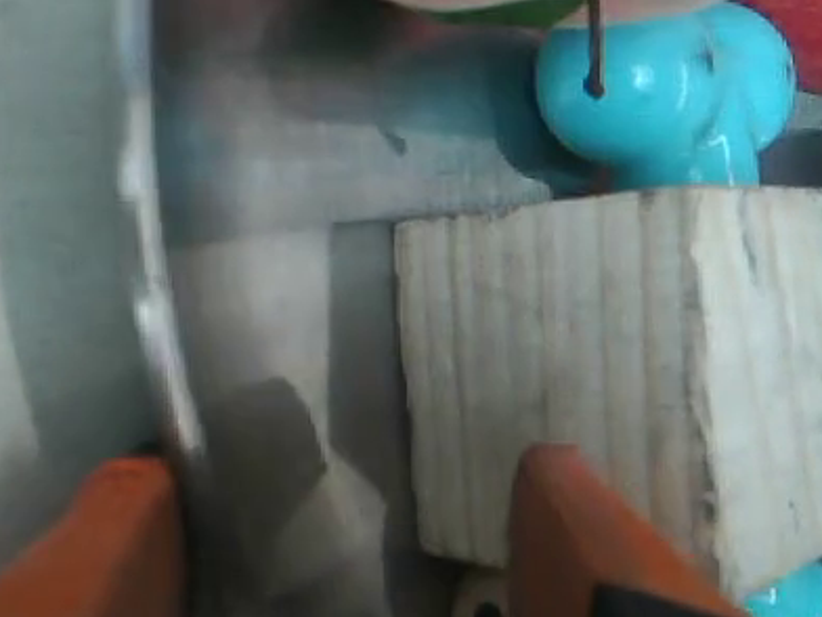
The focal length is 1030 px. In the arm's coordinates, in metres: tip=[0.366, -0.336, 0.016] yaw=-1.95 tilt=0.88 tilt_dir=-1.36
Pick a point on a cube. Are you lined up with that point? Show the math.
Cube: pixel (644, 372)
Going straight down, the gripper lands at: (285, 504)
Gap right in the picture ≈ 0.025 m
Gap up in the picture ≈ 0.018 m
Picture right, in the arm's axes = (cos(yaw), sin(yaw)) = (cos(-1.95), sin(-1.95)) = (-0.370, -0.929)
Picture up, in the arm's axes = (-sin(yaw), cos(yaw)) = (0.929, -0.370)
Move = gap right * picture right + gap up * picture up = 0.025 * (-0.370, -0.929) + 0.018 * (0.929, -0.370) = (0.007, -0.030) m
Target = tip + move = (0.366, -0.336) + (0.007, -0.030) = (0.373, -0.366) m
Distance to move = sqrt(0.007^2 + (-0.030)^2) = 0.031 m
Lined up (within 0.02 m)? 0.031 >= 0.02, so no
